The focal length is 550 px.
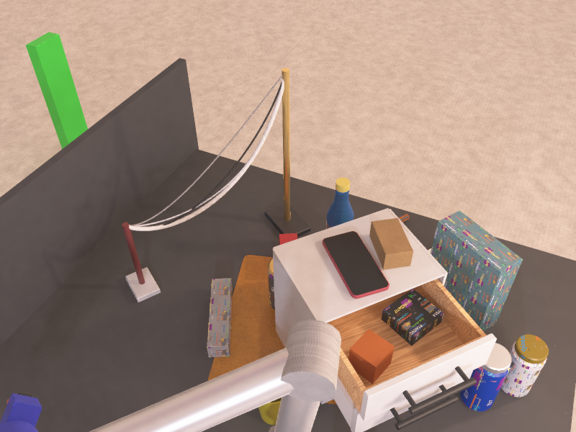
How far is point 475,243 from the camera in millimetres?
1086

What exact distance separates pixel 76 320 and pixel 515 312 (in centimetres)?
95.8

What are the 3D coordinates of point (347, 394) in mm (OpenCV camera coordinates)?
(98, 293, 912)

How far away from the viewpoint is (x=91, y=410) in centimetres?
105.6

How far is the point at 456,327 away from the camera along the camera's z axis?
3.145 feet

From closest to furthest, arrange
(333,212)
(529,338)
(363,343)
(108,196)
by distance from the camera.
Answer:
(363,343)
(529,338)
(333,212)
(108,196)

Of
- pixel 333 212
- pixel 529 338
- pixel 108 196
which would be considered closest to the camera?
pixel 529 338

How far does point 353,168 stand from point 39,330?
196.4cm

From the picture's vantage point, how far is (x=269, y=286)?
1.183 m

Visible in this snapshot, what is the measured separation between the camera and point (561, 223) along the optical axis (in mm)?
2572

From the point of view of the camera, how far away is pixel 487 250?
1.072 meters

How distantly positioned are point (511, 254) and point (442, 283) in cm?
18.2

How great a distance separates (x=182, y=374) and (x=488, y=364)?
581 mm

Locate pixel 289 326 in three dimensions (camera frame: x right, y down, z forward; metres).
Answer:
(0.002, 0.213, 1.068)

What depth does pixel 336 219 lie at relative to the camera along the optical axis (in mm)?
1226

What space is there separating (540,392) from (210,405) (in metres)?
0.732

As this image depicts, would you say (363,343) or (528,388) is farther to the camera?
(528,388)

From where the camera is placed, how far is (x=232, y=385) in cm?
65.2

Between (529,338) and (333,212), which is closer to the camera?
(529,338)

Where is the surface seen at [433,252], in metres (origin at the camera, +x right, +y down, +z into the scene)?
(0.310, 0.078, 1.187)

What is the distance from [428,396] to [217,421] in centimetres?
44.6

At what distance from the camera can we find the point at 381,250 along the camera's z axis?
3.158ft

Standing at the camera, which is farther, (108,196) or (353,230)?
(108,196)
